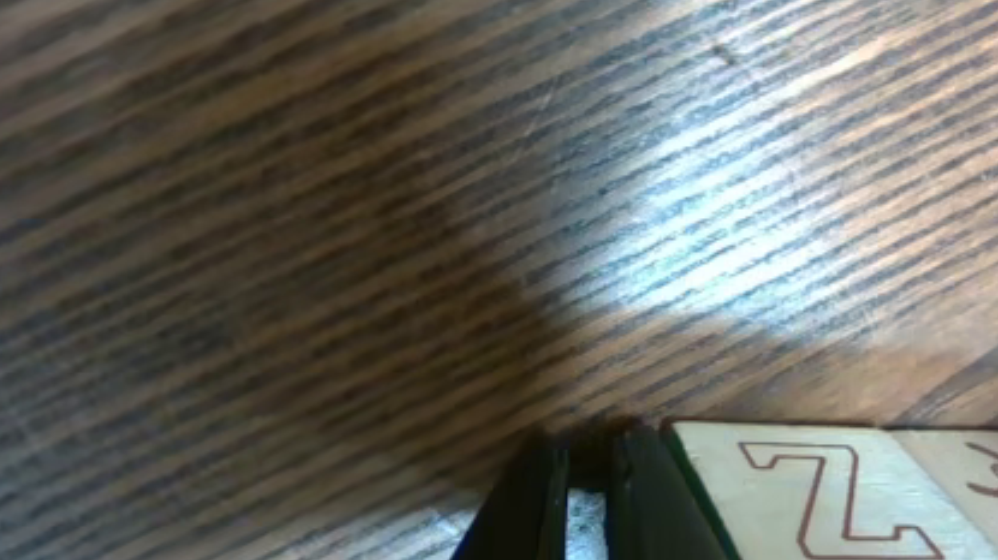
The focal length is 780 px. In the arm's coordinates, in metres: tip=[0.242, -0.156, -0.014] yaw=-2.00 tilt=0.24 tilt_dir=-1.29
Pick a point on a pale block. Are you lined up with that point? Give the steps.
Pale block: pixel (854, 539)
Where the gripper would land: (563, 462)
Offset right in the image ≈ 0.027 m
Offset up in the image ≈ 0.003 m
Image right, in the arm's axes = (cos(yaw), sin(yaw)) = (cos(-2.00), sin(-2.00)) = (-0.416, -0.909)
Image up, in the arm's axes = (-sin(yaw), cos(yaw)) = (0.909, -0.416)
Move = offset right × image right + offset up × image up = 0.027 × (-0.416, -0.909) + 0.003 × (0.909, -0.416) = (-0.009, -0.026) m
Target = tip + move = (0.242, -0.156) + (-0.009, -0.026) = (0.233, -0.182) m
Length of the move = √((-0.009)² + (-0.026)²) = 0.028 m
Lined up (within 0.02 m)? 0.028 ≥ 0.02, so no
